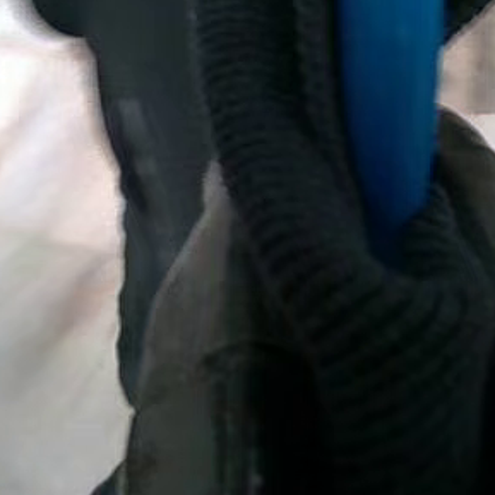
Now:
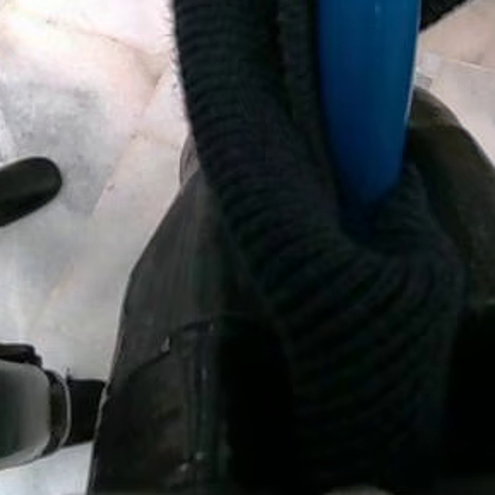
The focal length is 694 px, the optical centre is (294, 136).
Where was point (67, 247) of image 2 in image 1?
out of view
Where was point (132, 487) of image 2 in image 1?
on the gripper
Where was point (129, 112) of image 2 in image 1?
out of view
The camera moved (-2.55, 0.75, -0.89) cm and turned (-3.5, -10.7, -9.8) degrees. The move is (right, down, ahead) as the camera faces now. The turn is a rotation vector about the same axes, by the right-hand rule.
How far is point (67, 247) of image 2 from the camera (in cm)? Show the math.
Same point in image 1: out of view, so can't triangulate
Depth ≈ 86.7 cm
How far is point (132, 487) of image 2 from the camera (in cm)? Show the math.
Same point in image 1: it moves with the camera, so can't triangulate
Depth ≈ 7.2 cm
